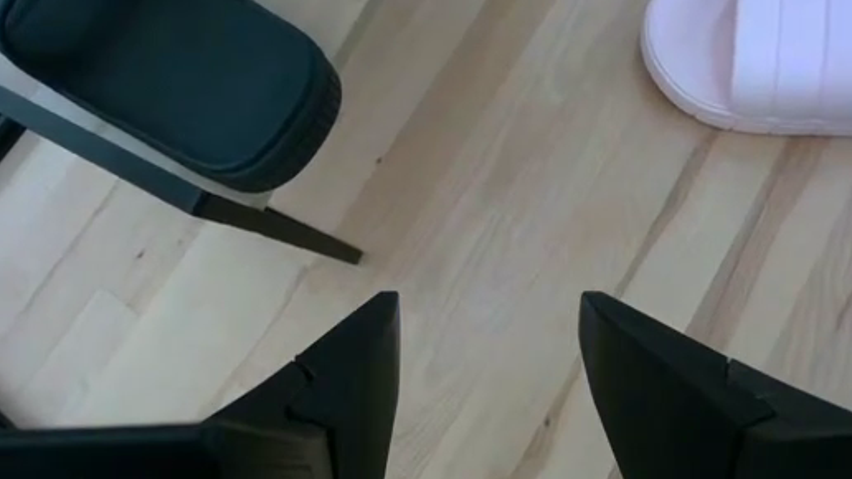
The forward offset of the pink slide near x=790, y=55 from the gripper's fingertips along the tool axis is 23.2 centimeters.
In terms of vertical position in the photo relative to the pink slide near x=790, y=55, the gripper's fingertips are further down.
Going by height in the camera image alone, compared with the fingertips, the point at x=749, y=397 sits lower.
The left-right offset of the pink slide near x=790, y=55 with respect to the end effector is 19.7 centimeters right.
